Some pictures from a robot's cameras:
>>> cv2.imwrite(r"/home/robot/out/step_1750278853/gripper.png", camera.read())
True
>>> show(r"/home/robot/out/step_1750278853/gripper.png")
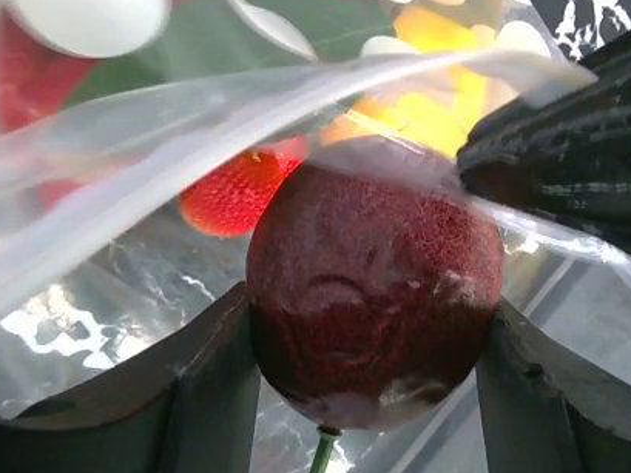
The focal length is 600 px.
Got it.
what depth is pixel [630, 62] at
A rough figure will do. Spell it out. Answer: Eight centimetres
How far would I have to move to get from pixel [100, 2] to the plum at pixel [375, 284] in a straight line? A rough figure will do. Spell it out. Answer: Seven centimetres
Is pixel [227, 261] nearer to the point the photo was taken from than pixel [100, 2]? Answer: No
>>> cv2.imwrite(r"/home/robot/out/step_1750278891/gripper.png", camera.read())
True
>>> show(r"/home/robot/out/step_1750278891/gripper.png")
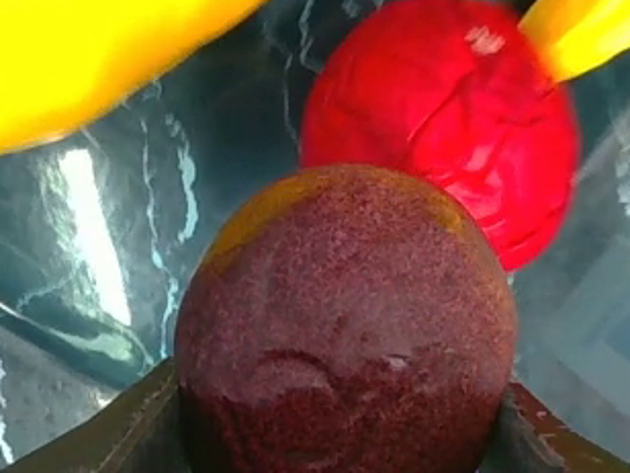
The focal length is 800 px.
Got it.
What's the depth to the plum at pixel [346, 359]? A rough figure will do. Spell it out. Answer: Eleven centimetres
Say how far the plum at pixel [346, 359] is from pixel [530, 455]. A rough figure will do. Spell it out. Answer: Three centimetres
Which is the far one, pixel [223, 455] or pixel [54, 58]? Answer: Pixel [54, 58]
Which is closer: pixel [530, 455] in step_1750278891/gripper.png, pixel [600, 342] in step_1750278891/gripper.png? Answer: Pixel [530, 455] in step_1750278891/gripper.png
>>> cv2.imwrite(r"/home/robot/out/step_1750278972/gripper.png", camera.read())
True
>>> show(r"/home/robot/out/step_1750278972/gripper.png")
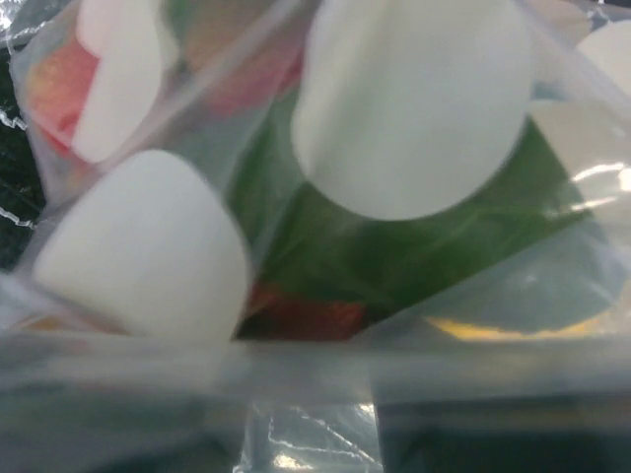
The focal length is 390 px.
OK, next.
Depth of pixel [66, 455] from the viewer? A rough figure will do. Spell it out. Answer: Four centimetres
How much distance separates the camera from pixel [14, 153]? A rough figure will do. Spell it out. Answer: Fourteen centimetres
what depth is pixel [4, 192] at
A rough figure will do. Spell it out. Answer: Fifteen centimetres
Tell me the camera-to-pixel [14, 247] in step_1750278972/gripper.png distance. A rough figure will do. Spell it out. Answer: Fifteen centimetres
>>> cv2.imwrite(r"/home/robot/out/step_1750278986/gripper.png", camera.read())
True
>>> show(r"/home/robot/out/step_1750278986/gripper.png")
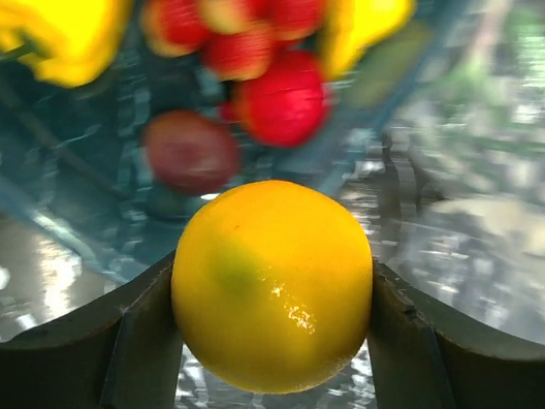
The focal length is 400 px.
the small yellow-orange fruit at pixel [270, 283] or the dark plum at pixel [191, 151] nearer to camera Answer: The small yellow-orange fruit
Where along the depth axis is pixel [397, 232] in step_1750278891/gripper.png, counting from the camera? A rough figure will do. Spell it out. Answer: Twelve centimetres
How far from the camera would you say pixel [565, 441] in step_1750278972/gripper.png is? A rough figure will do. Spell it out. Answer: Four centimetres
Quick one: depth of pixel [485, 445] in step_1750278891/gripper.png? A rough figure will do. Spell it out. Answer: Thirteen centimetres
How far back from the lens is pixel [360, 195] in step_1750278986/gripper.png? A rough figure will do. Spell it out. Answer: Thirty-six centimetres
